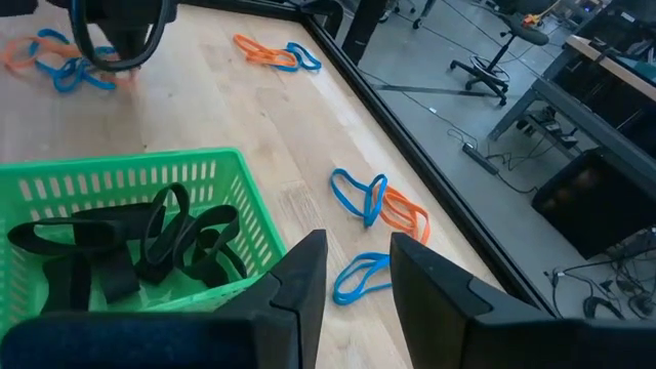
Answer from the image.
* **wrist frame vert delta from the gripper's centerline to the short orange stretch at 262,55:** Up by 6 cm
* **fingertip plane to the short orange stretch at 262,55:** 41 cm
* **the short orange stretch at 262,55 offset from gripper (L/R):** Left by 11 cm
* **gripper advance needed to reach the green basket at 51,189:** 10 cm
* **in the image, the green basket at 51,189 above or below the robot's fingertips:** Above
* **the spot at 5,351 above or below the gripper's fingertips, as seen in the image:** Below
